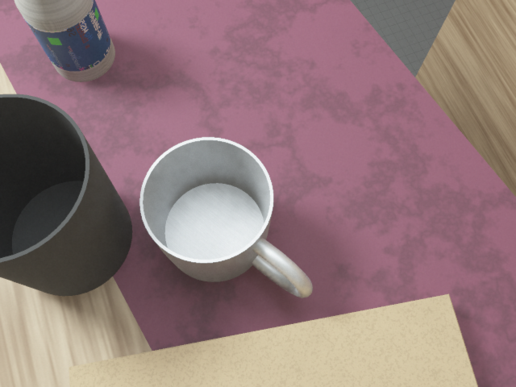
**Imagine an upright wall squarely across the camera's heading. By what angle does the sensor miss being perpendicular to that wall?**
20 degrees

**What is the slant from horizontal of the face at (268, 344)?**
0 degrees

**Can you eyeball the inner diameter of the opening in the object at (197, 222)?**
7.5 cm

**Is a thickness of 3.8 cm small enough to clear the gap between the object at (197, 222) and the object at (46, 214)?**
no

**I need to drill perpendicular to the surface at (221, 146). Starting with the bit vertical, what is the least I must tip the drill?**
89 degrees

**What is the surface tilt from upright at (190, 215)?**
90 degrees

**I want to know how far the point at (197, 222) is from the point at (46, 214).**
10.8 cm

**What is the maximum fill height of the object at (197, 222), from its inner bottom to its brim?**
6.7 cm

